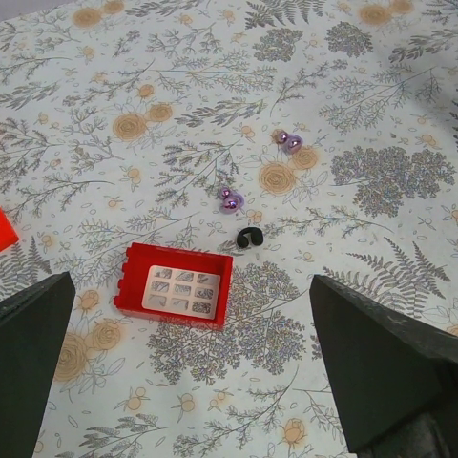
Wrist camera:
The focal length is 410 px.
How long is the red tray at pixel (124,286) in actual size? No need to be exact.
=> 100 mm
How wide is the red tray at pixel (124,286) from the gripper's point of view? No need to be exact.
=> 68 mm
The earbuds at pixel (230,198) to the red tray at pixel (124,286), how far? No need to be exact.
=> 139 mm
